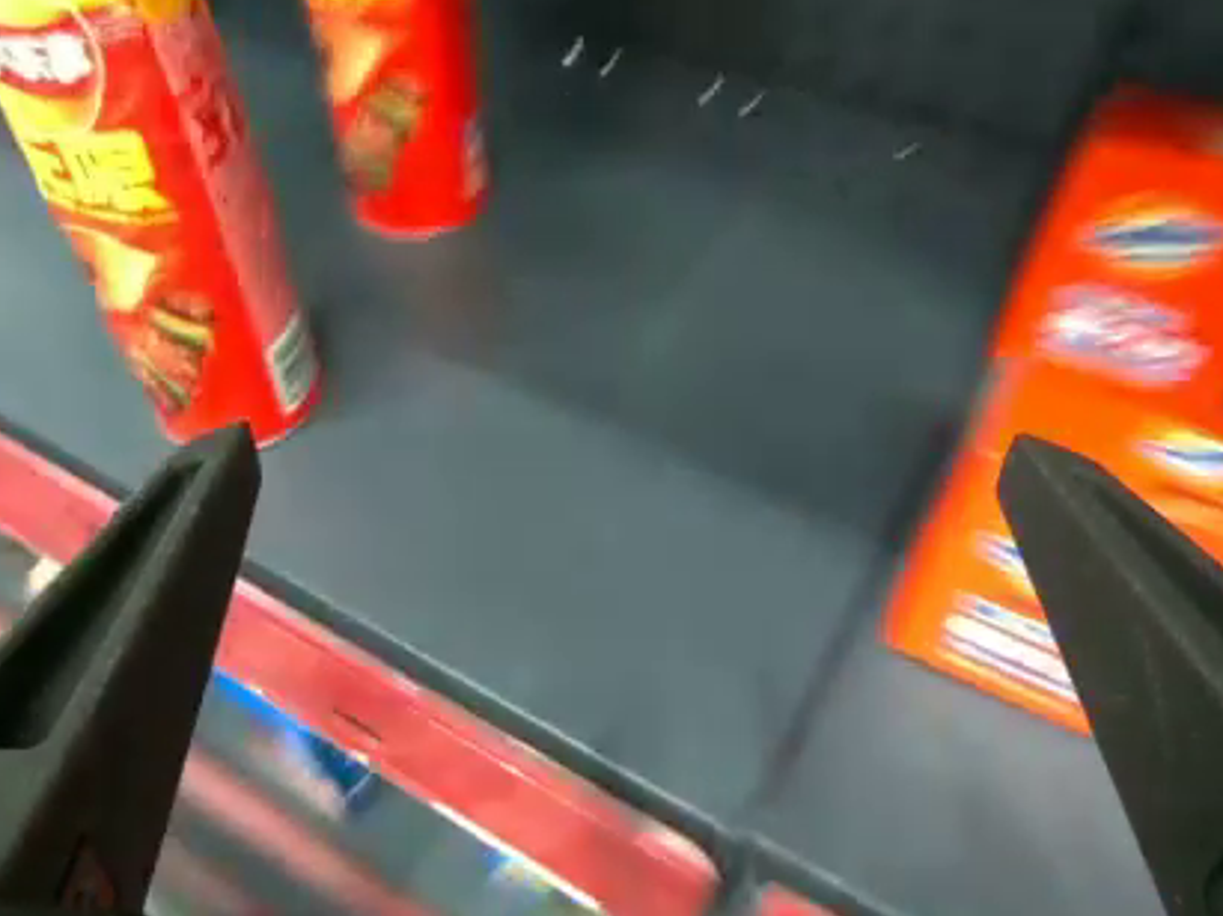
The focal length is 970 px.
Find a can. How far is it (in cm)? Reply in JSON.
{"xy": [90, 40], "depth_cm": 24.7}
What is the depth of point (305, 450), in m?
0.374
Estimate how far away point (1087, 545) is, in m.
0.101
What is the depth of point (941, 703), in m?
0.304
